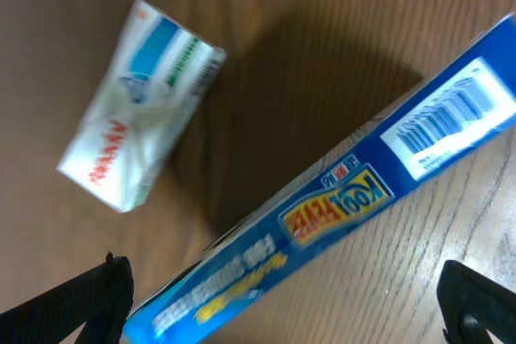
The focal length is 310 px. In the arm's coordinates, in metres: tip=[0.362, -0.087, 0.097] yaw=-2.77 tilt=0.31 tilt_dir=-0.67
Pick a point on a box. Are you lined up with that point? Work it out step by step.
Box: pixel (501, 80)
Where the gripper would land: (287, 273)
Gap right in the image ≈ 0.059 m
Gap up in the image ≈ 0.061 m
Image right, in the arm's axes = (cos(yaw), sin(yaw)) = (cos(-2.77), sin(-2.77)) = (-0.932, -0.363)
Image up, in the arm's axes = (-sin(yaw), cos(yaw)) = (0.363, -0.932)
Move = gap right × image right + gap up × image up = 0.059 × (-0.932, -0.363) + 0.061 × (0.363, -0.932) = (-0.033, -0.078) m
Target = tip + move = (0.362, -0.087) + (-0.033, -0.078) = (0.329, -0.165) m
Distance to move = √((-0.033)² + (-0.078)²) = 0.085 m
Lined up (within 0.02 m)? 0.085 ≥ 0.02, so no
